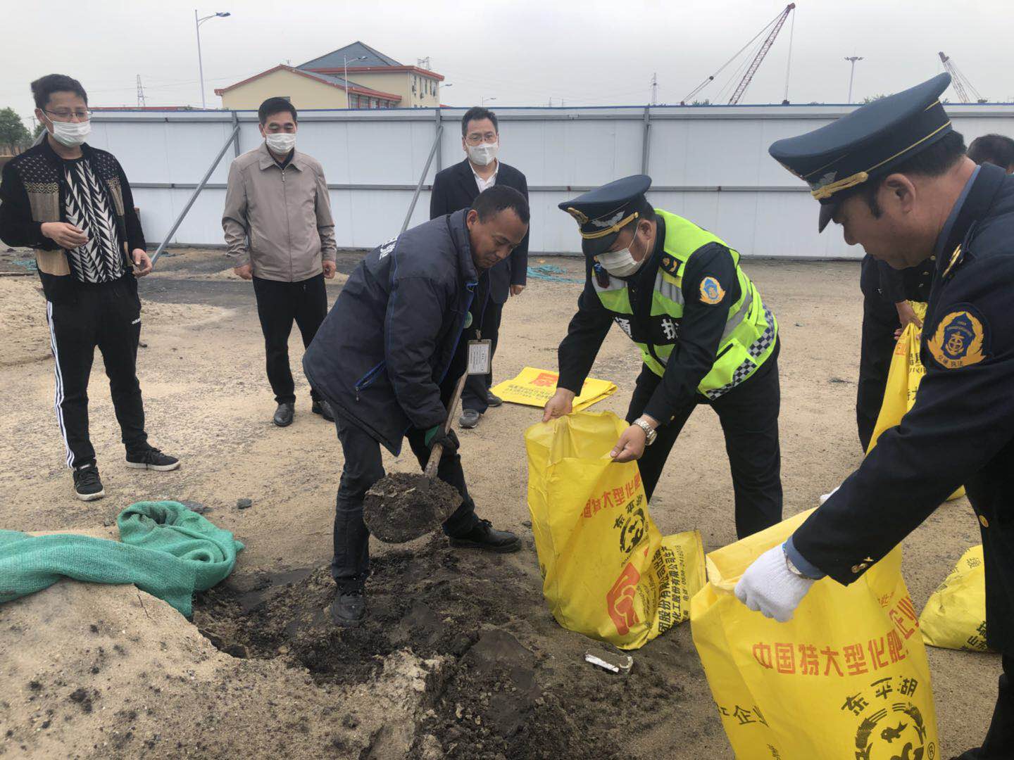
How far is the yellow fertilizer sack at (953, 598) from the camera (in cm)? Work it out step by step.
Endpoints: (975, 545), (979, 652)
Real size ≈ 39.1 cm
Size in pixels = √((979 - 975)² + (652 - 545)²) = 107 px
Focal length ≈ 710 px
Depth = focal length · real size / size in pixels = 710 · 39.1 / 107 = 259.4 cm
